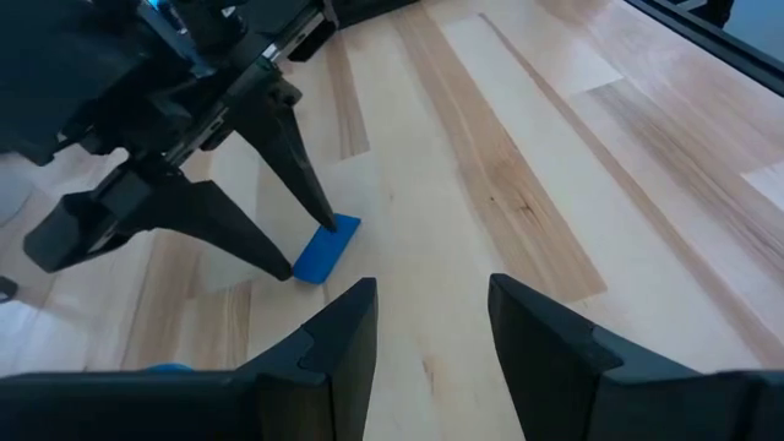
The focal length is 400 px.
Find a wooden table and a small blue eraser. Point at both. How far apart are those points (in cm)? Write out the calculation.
Wooden table: at (515, 184), depth ~ 22.9 cm
Small blue eraser: at (327, 249), depth ~ 23.2 cm
Gap in the image plane ~ 11.5 cm
Depth gap = 23.2 - 22.9 = 0.3 cm
Distance = sqrt(gap in the image plane**2 + depth gap**2) = sqrt(11.5**2 + 0.3**2) = 11.5 cm
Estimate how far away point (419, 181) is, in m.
0.250
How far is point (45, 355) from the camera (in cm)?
24.1
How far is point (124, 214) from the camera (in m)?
0.182
